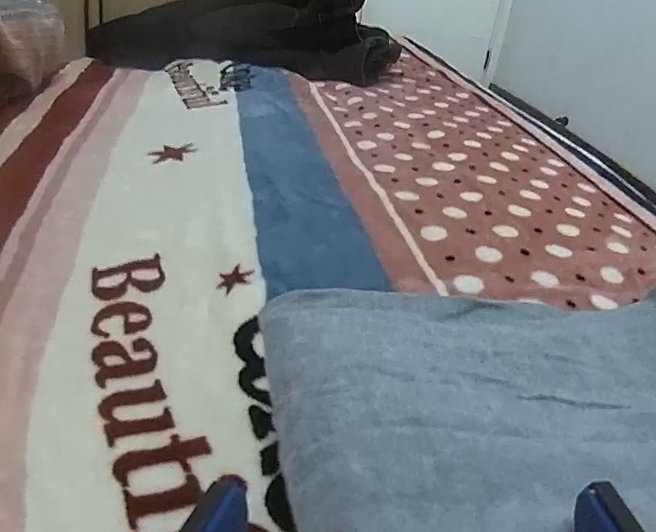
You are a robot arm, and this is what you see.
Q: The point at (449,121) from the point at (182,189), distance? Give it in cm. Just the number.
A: 34.3
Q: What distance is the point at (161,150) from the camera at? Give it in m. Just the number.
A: 0.497
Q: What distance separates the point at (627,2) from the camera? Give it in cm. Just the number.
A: 164.7
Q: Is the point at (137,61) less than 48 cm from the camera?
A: no
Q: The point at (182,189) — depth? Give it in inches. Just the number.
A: 16.7
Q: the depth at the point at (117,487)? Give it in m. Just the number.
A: 0.195
